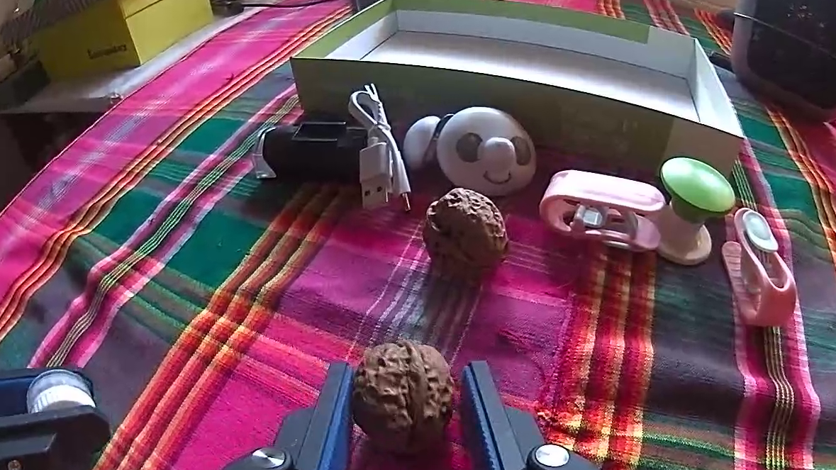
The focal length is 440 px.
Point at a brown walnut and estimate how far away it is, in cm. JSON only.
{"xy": [402, 405], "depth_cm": 10.5}
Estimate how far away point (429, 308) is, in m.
0.148
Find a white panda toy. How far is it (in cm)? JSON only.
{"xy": [486, 149], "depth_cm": 17.3}
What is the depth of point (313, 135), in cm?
19.6
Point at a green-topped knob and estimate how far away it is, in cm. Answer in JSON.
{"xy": [695, 206], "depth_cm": 13.1}
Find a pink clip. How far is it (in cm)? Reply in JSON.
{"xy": [603, 210], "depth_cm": 15.5}
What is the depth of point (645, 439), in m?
0.108
